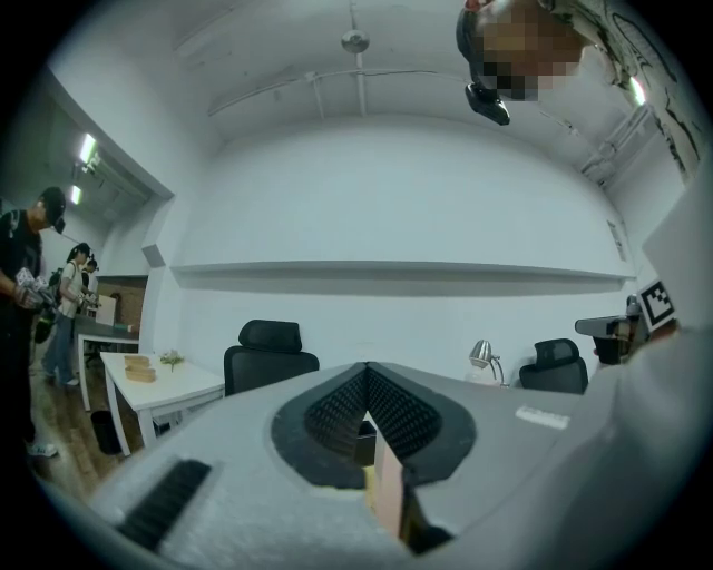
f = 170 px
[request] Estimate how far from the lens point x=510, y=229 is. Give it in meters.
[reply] 0.827 m or so.
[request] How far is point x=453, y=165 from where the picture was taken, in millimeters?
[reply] Approximately 987 mm.
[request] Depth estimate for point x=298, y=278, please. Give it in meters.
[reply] I'd estimate 0.982 m.
